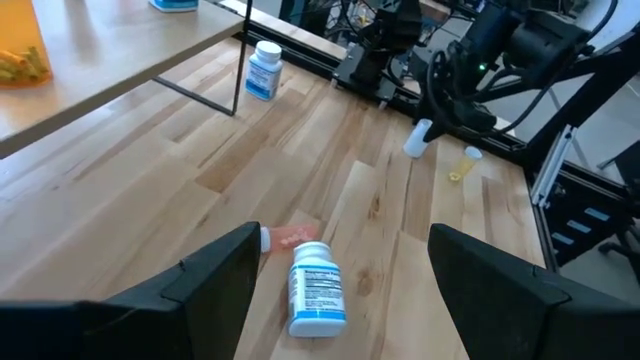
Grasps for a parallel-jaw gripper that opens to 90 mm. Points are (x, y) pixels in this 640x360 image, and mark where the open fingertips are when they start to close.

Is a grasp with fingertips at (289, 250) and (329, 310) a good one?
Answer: No

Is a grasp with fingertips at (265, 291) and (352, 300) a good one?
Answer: Yes

